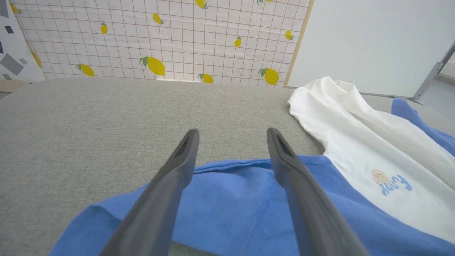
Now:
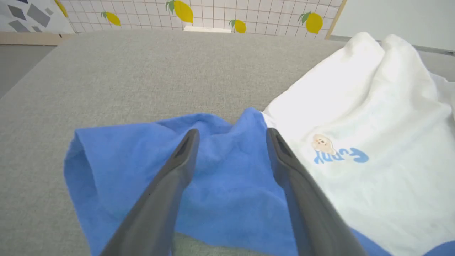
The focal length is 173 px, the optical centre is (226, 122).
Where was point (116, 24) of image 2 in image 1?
[89, 75]
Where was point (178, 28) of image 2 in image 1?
[150, 79]
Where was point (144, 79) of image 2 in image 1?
[89, 118]
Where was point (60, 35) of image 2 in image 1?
[30, 83]
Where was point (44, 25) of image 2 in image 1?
[16, 73]
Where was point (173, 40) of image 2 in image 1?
[130, 86]
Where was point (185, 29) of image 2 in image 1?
[157, 80]
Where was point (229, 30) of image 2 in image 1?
[199, 81]
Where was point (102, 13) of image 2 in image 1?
[77, 65]
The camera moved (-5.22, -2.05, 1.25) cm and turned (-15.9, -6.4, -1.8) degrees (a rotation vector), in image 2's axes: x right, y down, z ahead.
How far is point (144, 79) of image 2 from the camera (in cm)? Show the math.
Match in image 1: (89, 118)
Lens distortion: small
Corrected for the turn = (89, 118) rotated by (15.9, 6.4, 1.8) degrees = (113, 67)
Shift in x = 113 − 144 = -31 px
Pixels from centre = 113 − 226 = -113 px
Depth = (focal length × move right − pixels from centre × move ahead) ÷ shift = (173 × (-5.22) − (-113) × 1.25) ÷ (-31) = (-903.06 − (-141.25)) ÷ (-31) = -761.81 ÷ (-31) = 24.6 cm
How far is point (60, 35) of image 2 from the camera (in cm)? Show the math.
Match in image 1: (30, 83)
Lens distortion: too large to triangulate
Depth ≈ 83.5 cm
